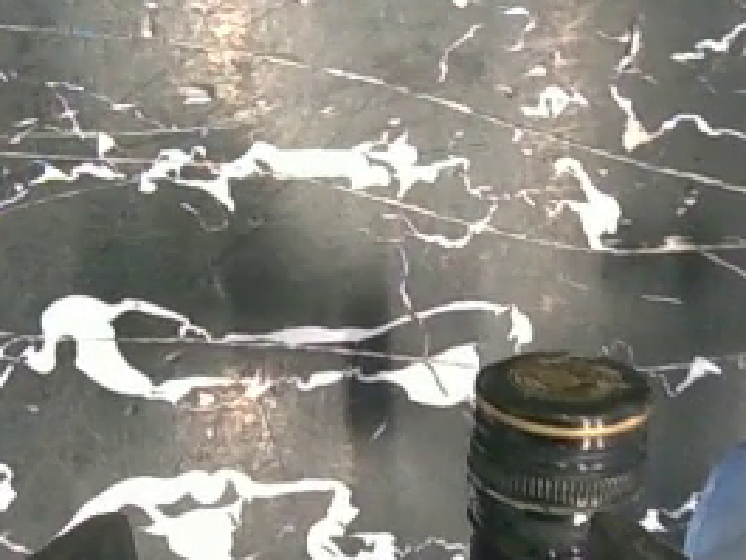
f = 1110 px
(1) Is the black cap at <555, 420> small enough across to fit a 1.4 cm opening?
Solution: nope
